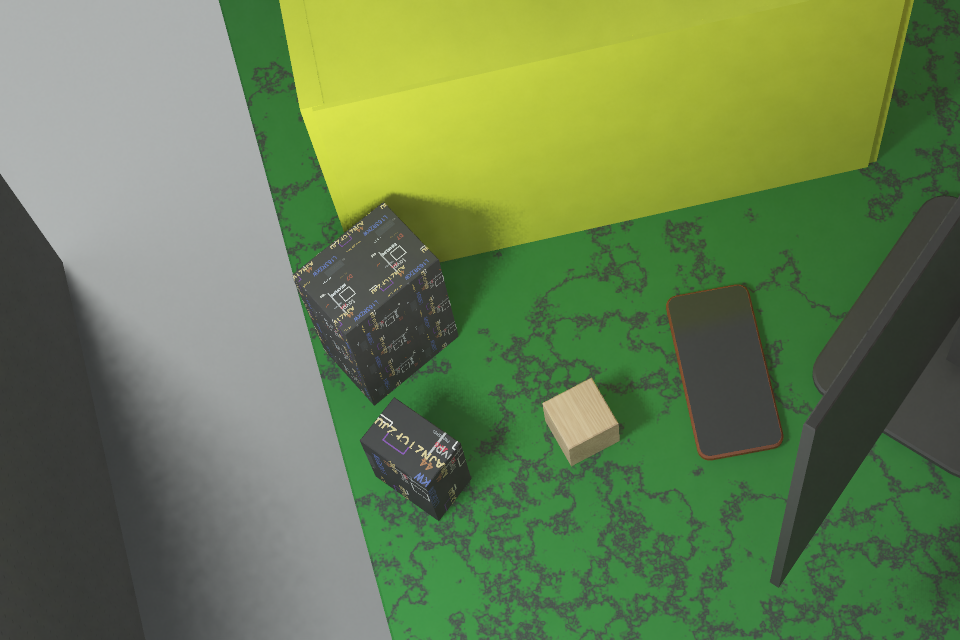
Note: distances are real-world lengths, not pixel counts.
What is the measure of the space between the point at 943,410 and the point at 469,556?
0.414m

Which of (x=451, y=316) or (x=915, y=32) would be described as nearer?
(x=451, y=316)

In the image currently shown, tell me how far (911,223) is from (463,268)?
1.289 ft

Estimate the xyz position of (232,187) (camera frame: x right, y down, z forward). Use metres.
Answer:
(-0.323, -0.173, 2.498)

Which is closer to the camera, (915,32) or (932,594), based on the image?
(932,594)

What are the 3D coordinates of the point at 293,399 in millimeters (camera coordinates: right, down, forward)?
(-232, 99, 2378)

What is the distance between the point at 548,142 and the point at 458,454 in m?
0.261

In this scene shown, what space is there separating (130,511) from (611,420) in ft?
3.095

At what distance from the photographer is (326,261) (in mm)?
1524

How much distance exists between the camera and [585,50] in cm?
141.4

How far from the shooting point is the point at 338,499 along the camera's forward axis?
232.4cm

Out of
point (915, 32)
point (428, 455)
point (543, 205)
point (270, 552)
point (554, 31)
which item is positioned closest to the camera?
point (554, 31)

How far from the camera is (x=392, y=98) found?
1420 millimetres

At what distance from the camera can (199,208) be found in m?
2.491

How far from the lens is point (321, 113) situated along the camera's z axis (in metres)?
1.419

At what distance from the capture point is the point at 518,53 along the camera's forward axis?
1.418 metres

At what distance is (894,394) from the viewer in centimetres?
140.9
